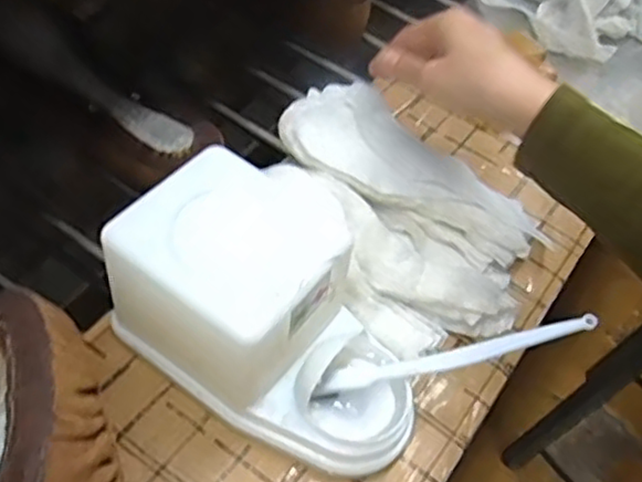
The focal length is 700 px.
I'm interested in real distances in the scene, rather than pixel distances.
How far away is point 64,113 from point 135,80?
14.3 centimetres

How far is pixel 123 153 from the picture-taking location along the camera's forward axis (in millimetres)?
557

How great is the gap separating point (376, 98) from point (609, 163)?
18.6cm

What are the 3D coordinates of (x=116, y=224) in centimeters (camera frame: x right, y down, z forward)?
(-11.0, -0.9, 37.9)

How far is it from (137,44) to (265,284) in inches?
16.53

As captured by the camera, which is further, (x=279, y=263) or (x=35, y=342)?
(x=279, y=263)

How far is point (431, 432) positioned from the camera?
0.438m

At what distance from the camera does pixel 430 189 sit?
50.1cm

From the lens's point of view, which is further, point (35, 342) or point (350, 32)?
point (350, 32)

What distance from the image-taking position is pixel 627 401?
1.345 m

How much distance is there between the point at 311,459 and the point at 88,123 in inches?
12.61

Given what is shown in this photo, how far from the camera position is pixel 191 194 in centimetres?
39.7

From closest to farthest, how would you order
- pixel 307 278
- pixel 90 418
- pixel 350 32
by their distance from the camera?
pixel 90 418 < pixel 307 278 < pixel 350 32

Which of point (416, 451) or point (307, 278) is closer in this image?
point (307, 278)

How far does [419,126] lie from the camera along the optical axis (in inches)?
24.25

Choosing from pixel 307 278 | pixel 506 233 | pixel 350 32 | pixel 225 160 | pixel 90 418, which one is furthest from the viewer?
pixel 350 32

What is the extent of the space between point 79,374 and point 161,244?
9.2 cm

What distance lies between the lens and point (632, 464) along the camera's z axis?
4.285 feet

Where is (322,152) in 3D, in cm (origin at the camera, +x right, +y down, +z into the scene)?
(0.1, -6.3, 50.1)

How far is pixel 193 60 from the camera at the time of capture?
69.9 cm

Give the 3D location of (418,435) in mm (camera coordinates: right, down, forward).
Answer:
(61, 121, 435)

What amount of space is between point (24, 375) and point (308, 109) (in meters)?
0.294

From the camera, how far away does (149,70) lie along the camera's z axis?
27.23 inches
